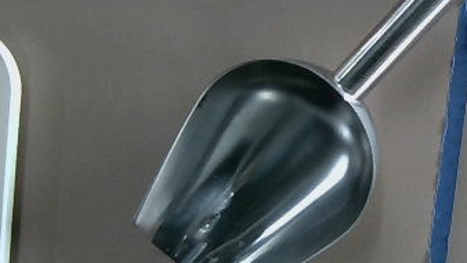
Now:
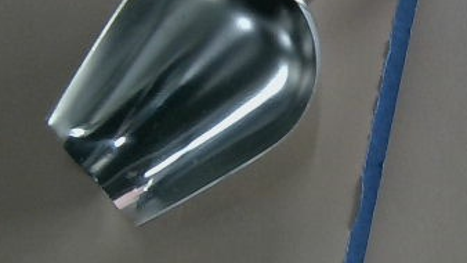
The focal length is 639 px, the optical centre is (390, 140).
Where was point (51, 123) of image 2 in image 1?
[139, 221]
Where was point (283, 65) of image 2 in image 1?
[344, 156]
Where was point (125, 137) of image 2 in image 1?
[205, 228]
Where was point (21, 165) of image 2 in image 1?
[115, 256]
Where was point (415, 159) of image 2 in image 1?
out of view
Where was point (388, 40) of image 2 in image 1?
[445, 117]
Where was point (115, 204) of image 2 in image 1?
out of view
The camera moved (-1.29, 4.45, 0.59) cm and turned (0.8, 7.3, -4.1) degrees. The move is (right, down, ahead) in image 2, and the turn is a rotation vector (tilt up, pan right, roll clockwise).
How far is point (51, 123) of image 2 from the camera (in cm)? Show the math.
Match in image 1: (139, 221)
Lens distortion: small
Corrected for the turn = (139, 221) rotated by (-0.8, -7.3, 4.1) degrees = (33, 213)
Disparity in y = 213 − 123 = 90 px
Pixels from centre = 213 − 140 = 73 px
Depth = (focal length × move down − pixels from centre × move ahead) ÷ disparity = (639 × 4.45 − 73 × 0.59) ÷ 90 = (2843.55 − 43.07) ÷ 90 = 2800.48 ÷ 90 = 31.1 cm
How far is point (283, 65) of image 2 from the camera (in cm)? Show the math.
Match in image 1: (344, 156)
Lens distortion: small
Corrected for the turn = (344, 156) rotated by (-0.8, -7.3, 4.1) degrees = (260, 159)
Disparity in y = 159 − 65 = 94 px
Pixels from centre = 159 − 140 = 19 px
Depth = (focal length × move down − pixels from centre × move ahead) ÷ disparity = (639 × 4.45 − 19 × 0.59) ÷ 94 = (2843.55 − 11.21) ÷ 94 = 2832.34 ÷ 94 = 30.1 cm
